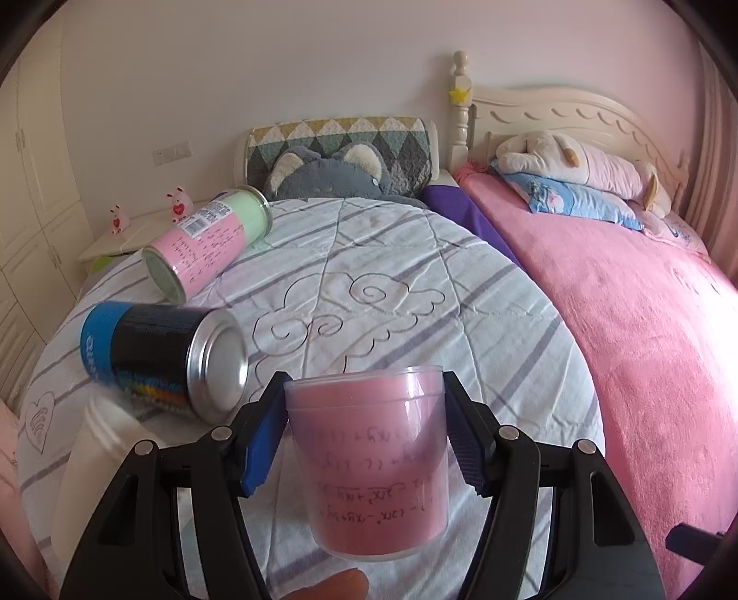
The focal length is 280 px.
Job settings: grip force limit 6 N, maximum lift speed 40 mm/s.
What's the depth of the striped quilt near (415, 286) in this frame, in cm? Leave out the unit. 23.1
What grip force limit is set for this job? 6 N
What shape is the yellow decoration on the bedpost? The yellow decoration is shaped like a star.
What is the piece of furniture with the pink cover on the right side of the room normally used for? It is a bed, normally used for sleeping.
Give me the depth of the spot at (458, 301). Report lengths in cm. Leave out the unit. 21.6
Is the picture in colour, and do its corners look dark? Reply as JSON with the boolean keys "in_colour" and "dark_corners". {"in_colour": true, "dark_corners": true}
